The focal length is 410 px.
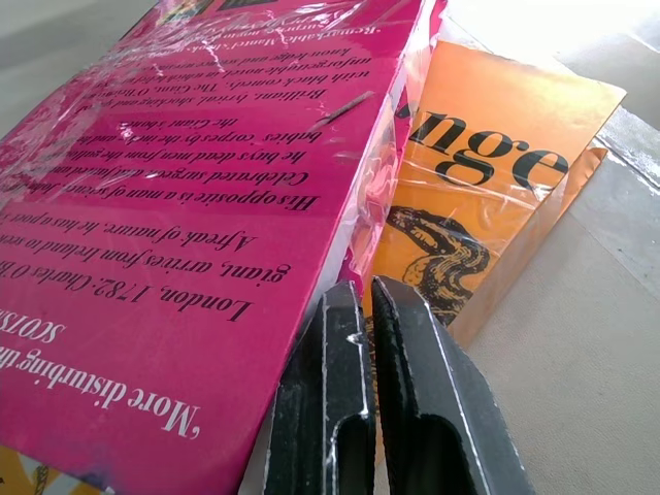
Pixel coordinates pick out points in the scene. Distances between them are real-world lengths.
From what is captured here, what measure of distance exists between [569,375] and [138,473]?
4.19 inches

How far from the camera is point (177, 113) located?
0.470ft

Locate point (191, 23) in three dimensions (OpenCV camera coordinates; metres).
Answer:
(-0.065, -0.108, 0.194)

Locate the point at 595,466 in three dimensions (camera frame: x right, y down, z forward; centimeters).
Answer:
(6.5, 5.3, 9.6)

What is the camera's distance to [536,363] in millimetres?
111

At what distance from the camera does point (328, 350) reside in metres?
0.071

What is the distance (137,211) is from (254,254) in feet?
0.150

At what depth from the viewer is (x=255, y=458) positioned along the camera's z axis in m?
0.072

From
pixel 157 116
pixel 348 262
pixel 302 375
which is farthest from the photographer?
pixel 157 116

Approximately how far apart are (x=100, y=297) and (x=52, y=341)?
0.015 metres

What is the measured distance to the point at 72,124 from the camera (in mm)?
163

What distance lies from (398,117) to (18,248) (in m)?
0.126

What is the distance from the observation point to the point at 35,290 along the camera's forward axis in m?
0.111

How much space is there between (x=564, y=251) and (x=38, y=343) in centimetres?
15.0

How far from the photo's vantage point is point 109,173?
0.441 ft

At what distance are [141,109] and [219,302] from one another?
99 mm

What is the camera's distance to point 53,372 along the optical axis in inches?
3.64

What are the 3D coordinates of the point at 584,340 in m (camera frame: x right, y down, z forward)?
(0.072, 0.027, 0.112)

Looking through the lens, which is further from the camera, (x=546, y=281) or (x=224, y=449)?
(x=546, y=281)

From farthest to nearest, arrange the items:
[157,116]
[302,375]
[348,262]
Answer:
1. [157,116]
2. [348,262]
3. [302,375]

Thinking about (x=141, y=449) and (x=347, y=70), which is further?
(x=347, y=70)

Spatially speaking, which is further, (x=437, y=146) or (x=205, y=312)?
(x=437, y=146)

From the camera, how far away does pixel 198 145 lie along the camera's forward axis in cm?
12.9
